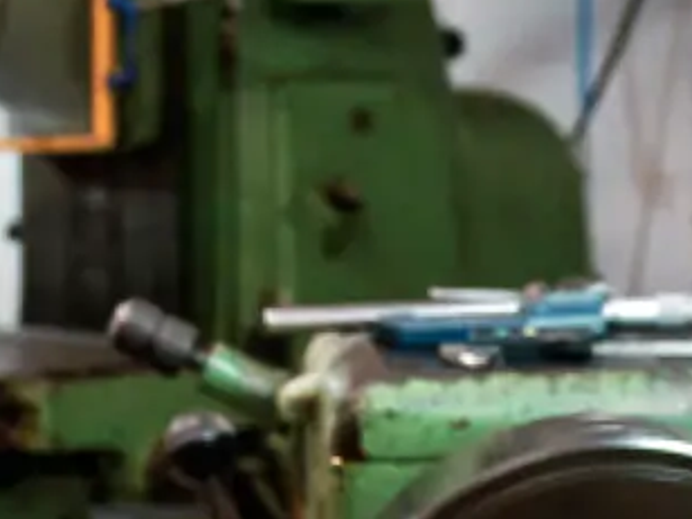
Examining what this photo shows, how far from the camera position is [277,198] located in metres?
2.80

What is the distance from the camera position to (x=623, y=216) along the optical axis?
3.93 metres

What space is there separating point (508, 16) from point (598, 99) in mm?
197

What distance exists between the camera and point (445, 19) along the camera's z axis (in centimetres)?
390

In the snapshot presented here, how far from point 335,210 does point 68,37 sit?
1.09 feet

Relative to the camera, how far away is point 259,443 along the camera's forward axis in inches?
76.3

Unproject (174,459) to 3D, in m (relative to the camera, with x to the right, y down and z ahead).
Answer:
(-0.11, 0.13, 1.71)

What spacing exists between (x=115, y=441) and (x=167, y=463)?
0.66 m

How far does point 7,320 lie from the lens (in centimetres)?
383

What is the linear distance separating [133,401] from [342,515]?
101cm

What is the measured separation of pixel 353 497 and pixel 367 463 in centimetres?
2

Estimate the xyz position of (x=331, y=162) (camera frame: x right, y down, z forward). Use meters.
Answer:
(-0.01, -0.10, 2.83)

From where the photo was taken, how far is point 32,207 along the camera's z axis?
297cm

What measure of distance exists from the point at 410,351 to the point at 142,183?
137cm

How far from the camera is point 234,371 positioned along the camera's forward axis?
169cm

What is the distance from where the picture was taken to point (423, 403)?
1.40 meters

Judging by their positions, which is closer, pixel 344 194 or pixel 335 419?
pixel 335 419

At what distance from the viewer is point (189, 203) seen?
2875 millimetres

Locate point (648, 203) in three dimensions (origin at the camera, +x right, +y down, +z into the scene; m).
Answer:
(0.45, -0.08, 3.88)
